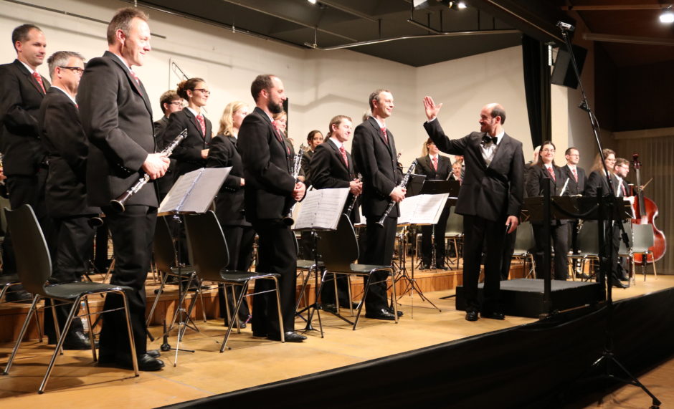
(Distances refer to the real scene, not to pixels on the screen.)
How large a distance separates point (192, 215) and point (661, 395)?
3209mm

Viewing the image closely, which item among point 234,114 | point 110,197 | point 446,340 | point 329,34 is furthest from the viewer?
point 329,34

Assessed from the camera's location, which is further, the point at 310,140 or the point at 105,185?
the point at 310,140

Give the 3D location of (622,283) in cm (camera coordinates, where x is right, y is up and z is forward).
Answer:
(364, -100, 759)

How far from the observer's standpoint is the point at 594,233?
7012 millimetres

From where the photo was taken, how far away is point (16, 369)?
286 centimetres

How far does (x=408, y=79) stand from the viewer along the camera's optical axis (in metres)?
11.7

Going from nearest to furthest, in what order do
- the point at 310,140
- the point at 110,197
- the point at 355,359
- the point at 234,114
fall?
the point at 110,197 → the point at 355,359 → the point at 234,114 → the point at 310,140

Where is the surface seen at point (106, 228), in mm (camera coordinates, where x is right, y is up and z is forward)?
(-2266, -240, 5863)

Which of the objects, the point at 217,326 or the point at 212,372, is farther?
the point at 217,326

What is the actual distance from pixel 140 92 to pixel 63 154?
0.73 metres

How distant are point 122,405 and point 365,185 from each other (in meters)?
2.65

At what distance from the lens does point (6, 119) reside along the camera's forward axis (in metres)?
3.71

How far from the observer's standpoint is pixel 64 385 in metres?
2.57

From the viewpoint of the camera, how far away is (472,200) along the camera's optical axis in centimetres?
453

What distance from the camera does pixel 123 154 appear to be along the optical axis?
262 centimetres

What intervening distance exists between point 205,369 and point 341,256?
1524 mm

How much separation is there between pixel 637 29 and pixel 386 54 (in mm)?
4179

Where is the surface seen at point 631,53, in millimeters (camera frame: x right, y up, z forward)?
(4993, 2566, 10117)

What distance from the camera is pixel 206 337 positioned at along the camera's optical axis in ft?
12.3

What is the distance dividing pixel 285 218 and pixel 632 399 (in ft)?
8.22

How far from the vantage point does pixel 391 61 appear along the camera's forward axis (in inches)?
454

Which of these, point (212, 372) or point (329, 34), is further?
point (329, 34)
